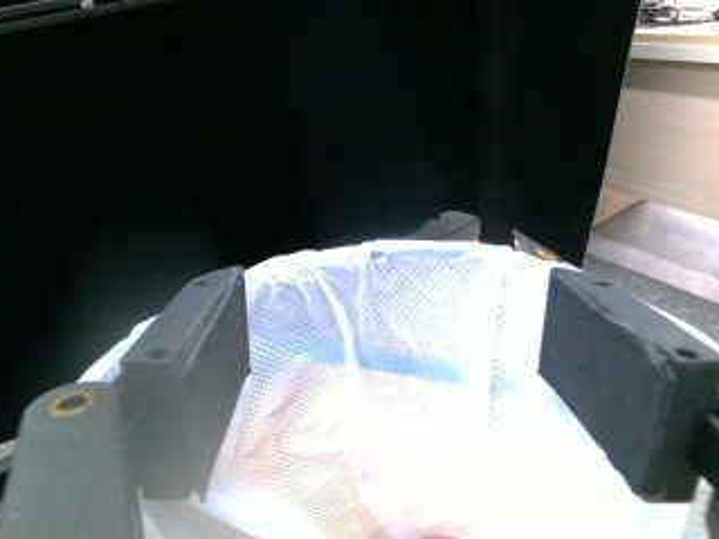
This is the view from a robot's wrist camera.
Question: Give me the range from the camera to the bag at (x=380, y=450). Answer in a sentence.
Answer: The distance between the lens and the bag at (x=380, y=450) is 11.9 inches.

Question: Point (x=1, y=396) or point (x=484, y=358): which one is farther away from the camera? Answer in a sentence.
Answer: From the camera's viewpoint, the farther of point (x=1, y=396) and point (x=484, y=358) is point (x=1, y=396).

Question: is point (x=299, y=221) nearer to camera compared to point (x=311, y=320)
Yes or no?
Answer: No.

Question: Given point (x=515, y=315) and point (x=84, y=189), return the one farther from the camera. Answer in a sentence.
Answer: Of point (x=515, y=315) and point (x=84, y=189), the more remote from the camera is point (x=84, y=189).

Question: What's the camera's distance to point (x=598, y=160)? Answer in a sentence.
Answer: Relative to the camera, point (x=598, y=160) sits at a depth of 53.0 inches.

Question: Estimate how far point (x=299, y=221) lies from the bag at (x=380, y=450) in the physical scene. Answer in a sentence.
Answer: The Euclidean distance from the bag at (x=380, y=450) to point (x=299, y=221) measures 44.8 inches.

